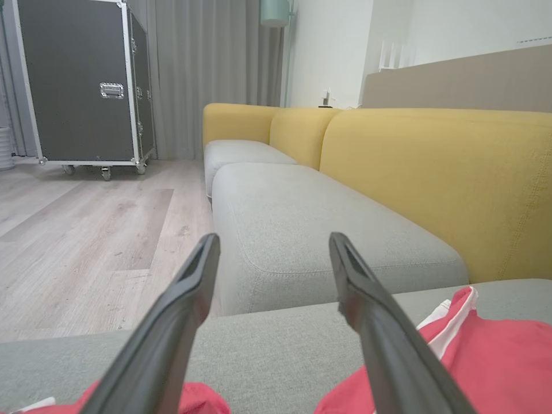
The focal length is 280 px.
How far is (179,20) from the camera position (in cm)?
299.9

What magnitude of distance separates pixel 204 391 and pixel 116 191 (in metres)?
2.129

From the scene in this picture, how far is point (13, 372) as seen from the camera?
26.0 cm

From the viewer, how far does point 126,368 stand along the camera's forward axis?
0.058 metres

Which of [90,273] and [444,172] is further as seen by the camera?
[90,273]

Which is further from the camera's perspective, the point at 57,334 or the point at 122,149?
the point at 122,149

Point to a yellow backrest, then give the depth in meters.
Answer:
(468, 184), 0.727 meters

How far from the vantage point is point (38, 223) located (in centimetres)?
141.8

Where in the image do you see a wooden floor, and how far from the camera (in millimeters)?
(49,242), 1242 millimeters

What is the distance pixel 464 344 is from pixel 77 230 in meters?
1.614

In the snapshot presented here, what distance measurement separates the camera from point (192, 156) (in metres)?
3.426

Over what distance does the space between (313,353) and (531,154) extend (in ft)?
2.170

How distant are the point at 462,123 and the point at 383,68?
1.062 metres

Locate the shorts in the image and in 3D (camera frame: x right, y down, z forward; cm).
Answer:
[508,356], at (23.5, 15.2, 27.1)

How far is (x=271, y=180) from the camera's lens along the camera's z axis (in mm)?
1117

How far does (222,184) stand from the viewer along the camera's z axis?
3.888 feet

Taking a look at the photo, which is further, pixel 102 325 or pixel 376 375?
pixel 102 325

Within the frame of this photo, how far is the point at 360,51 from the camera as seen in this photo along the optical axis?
177.2cm

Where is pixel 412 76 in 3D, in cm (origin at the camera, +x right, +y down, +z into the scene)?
(66.1, -63.3, 138.0)

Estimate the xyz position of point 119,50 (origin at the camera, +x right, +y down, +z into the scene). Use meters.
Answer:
(-1.116, -1.115, 2.007)
